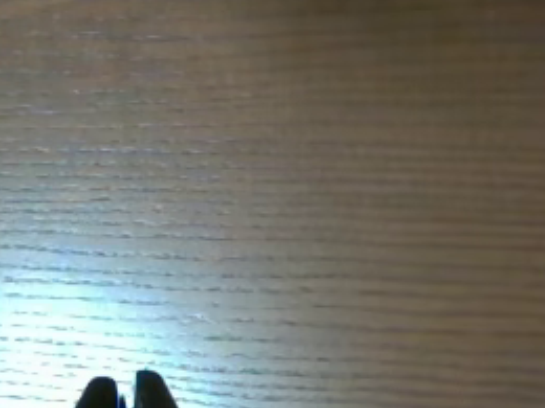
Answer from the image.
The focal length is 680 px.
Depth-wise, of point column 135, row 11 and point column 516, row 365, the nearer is point column 135, row 11.
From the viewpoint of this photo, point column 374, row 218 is 0.219 m away.
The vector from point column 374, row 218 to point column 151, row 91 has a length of 0.078 m.
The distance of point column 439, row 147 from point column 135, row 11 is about 0.099 m.
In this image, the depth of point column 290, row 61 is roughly 0.207 m.
